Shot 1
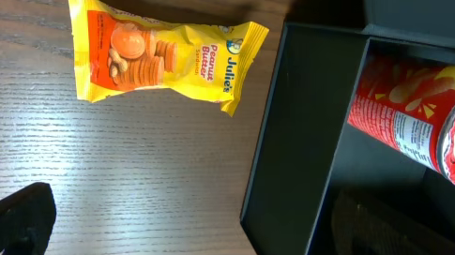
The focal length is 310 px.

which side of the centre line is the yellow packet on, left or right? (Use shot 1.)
Left
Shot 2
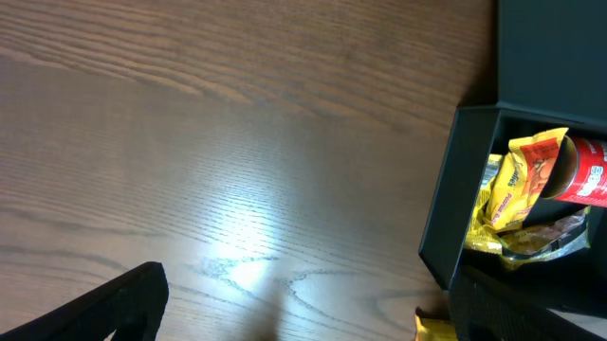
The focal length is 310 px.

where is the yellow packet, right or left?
Right
